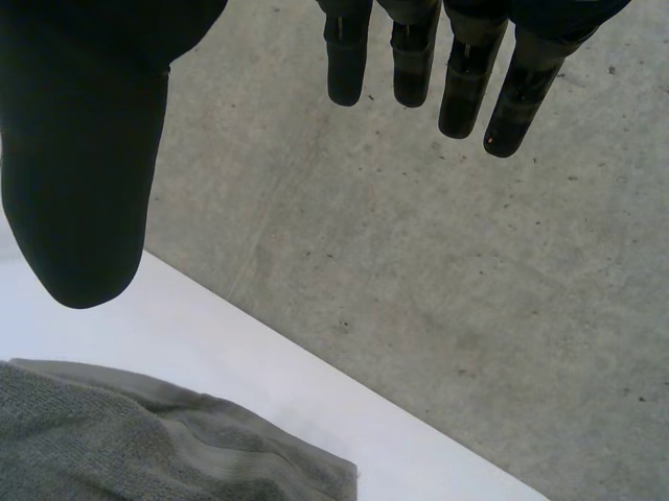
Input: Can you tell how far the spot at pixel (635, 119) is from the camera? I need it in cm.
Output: Approximately 56.0 centimeters
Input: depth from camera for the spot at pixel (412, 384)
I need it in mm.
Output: Approximately 681 millimeters
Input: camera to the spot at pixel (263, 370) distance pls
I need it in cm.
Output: Approximately 61.8 centimeters
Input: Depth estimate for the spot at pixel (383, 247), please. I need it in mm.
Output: Approximately 670 millimeters
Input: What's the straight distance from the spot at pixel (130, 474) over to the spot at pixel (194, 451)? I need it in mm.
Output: Approximately 65 millimeters
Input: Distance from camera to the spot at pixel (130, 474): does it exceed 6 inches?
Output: Yes
